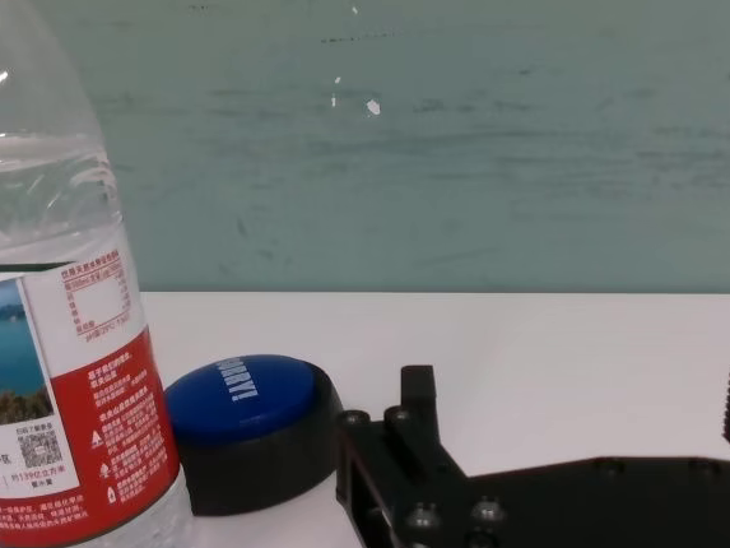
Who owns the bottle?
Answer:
Can't tell from the photo.
Does the bottle @ (64, 339) fall at a range of less than 100 millimeters from the camera? Reply YES or NO.
Answer:
NO.
Straight-line distance, the spot at (591, 307) to the bottle @ (64, 339)? Reply in plain English.
Answer:
Straight line: 320 millimeters.
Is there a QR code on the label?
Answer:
Yes, there is a QR code on the label.
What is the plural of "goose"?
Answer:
Geese.
From the camera's point of view, is the spot at (345, 51) or the spot at (40, 252) farther away? Reply in plain English.
Answer:
The spot at (345, 51), it's more distant.
is the spot at (591, 307) behind the spot at (122, 459) depth-wise
Reply YES or NO.
Answer:
YES.
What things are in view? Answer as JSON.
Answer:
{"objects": ["clear plastic bottle with a label", "blue button on a black base", "black gripper", "white tabletop", "grey-green wall"]}
